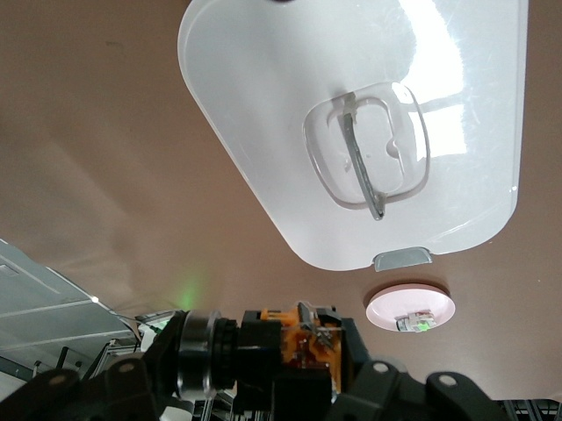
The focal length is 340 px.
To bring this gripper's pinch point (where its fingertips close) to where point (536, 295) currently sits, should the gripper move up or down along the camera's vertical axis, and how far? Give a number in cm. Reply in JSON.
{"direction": "down", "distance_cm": 10.2}

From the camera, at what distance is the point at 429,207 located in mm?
335

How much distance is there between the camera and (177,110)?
455 mm

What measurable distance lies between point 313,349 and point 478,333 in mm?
856

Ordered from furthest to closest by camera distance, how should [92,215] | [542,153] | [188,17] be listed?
[92,215] → [542,153] → [188,17]

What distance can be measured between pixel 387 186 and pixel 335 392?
8.94 inches

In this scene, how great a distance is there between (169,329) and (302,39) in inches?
7.86

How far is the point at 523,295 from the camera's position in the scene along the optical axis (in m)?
0.69

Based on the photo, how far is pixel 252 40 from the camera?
0.23m

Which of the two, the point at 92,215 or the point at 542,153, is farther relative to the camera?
the point at 92,215

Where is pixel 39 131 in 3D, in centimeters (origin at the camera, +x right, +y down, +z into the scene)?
(-36.0, -12.3, 49.7)

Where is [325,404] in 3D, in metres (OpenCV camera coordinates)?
(0.015, 0.069, 0.123)

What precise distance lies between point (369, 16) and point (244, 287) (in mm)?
625

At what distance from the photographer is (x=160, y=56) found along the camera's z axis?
40.5 centimetres

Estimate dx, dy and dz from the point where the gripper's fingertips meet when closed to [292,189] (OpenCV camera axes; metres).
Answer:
(0.019, -0.086, 0.170)

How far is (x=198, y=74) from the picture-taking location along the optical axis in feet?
0.84

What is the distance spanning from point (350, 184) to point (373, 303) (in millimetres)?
481

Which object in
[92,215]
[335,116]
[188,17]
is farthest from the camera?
[92,215]

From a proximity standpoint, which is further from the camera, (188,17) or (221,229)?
(221,229)

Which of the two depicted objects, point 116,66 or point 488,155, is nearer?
point 488,155

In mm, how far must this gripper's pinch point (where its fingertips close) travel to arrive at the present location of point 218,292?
642

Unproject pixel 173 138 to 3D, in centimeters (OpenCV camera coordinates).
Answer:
(-15.8, -10.9, 48.7)

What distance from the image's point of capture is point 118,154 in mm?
517

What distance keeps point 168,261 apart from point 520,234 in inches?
25.83

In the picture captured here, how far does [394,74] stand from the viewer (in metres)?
0.24

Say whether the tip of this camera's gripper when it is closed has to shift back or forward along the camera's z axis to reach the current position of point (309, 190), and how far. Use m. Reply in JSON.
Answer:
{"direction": "forward", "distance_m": 0.169}

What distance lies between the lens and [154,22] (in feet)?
1.24
